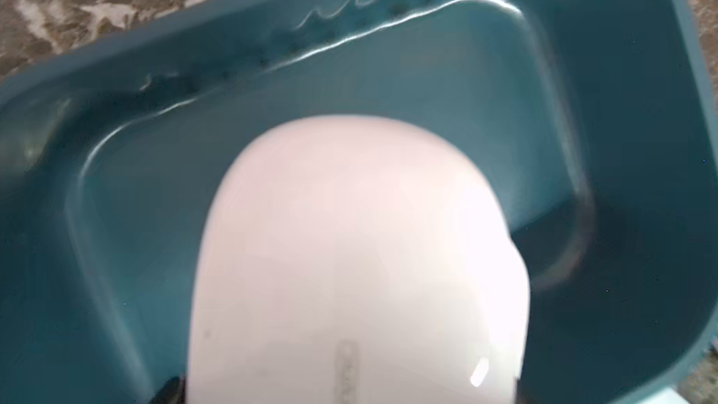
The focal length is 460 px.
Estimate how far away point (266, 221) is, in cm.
7.9
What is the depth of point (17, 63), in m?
0.185
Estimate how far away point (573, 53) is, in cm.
20.3
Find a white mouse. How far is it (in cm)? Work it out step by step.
Pixel: (363, 288)
Endpoints: (191, 334), (525, 334)
Span in pixels = 525 - 191 = 334 px
Physical span: about 5.6 cm
Depth = focal length * physical span / span in pixels = 460 * 5.6 / 334 = 7.7 cm
